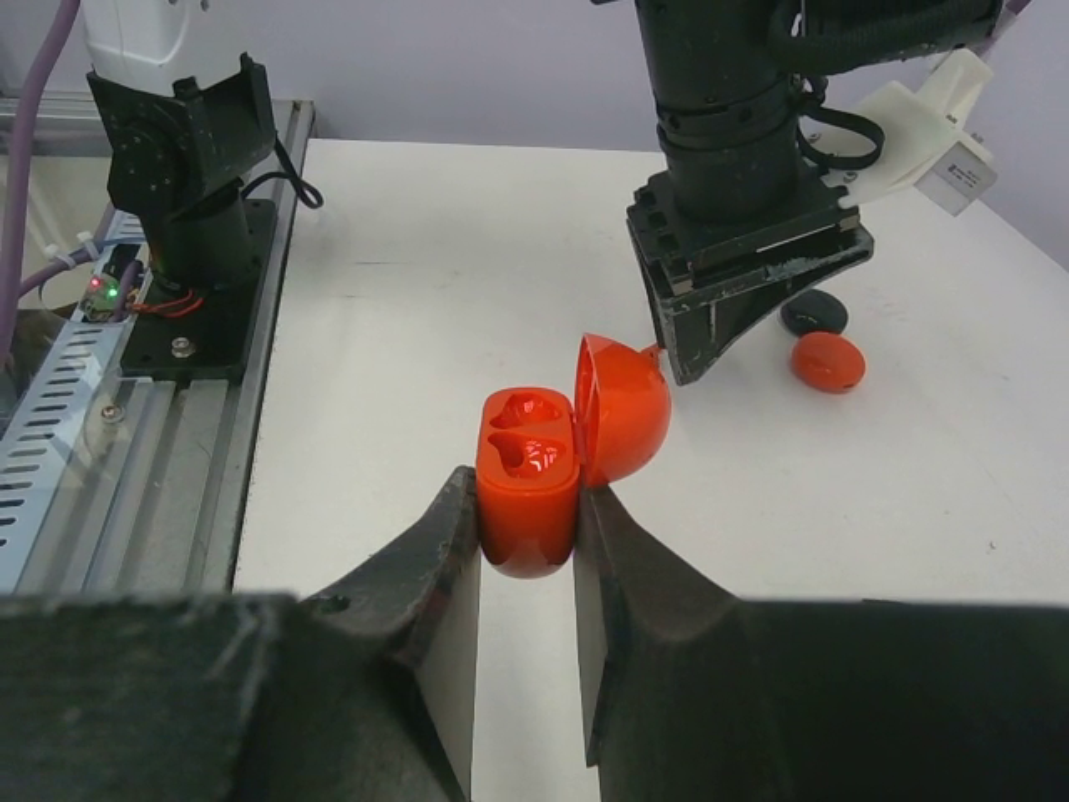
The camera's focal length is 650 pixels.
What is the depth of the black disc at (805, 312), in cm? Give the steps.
Real size ~ 4.9 cm
Edge pixels: (780, 315), (845, 309)
Size in pixels = sqrt((845 - 780)**2 + (315 - 309)**2) = 65 px
Depth = focal length * real size / size in pixels = 650 * 4.9 / 65 = 49.0 cm
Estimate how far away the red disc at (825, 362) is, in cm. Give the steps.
Real size ~ 4.9 cm
Edge pixels: (792, 362), (864, 362)
Size in pixels = 864 - 792 = 72 px
Depth = focal length * real size / size in pixels = 650 * 4.9 / 72 = 44.2 cm
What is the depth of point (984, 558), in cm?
36.3
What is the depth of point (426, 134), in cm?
72.2
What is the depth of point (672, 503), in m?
0.365
